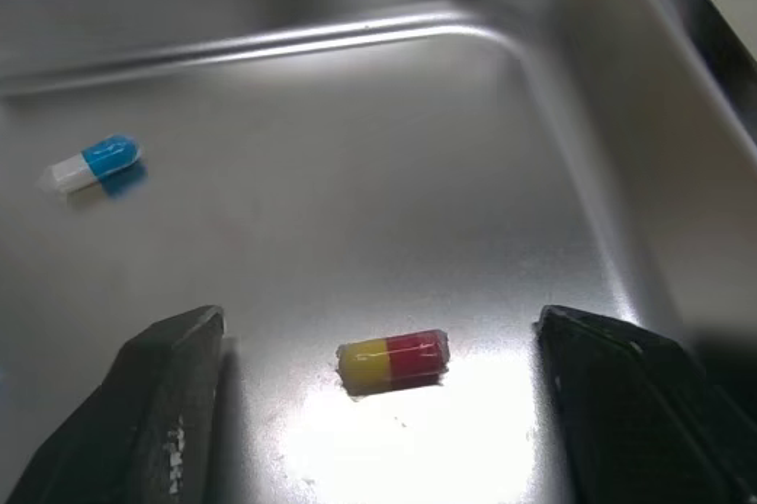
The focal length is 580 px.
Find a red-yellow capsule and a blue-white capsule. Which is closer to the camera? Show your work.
Red-yellow capsule: pixel (371, 363), depth ≈ 10.0 cm
Blue-white capsule: pixel (116, 153), depth ≈ 13.0 cm
Comparison: 10.0 < 13.0
Closer to the camera: red-yellow capsule
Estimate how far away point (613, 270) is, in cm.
10.7
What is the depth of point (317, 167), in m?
0.131
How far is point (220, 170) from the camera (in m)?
0.134
